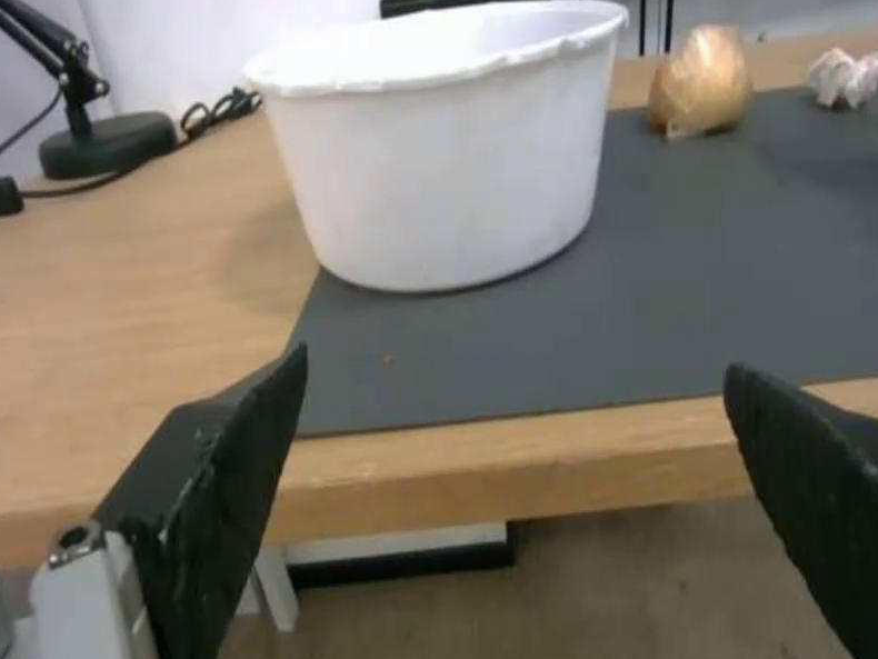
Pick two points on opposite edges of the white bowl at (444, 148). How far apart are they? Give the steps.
Real size ≈ 17.2 cm
Edges: (289, 175), (604, 122)
Apparent size = √((604 - 289)² + (175 - 122)²) = 319 px
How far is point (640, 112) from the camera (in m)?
0.514
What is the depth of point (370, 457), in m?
0.213
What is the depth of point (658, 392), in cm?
21.6
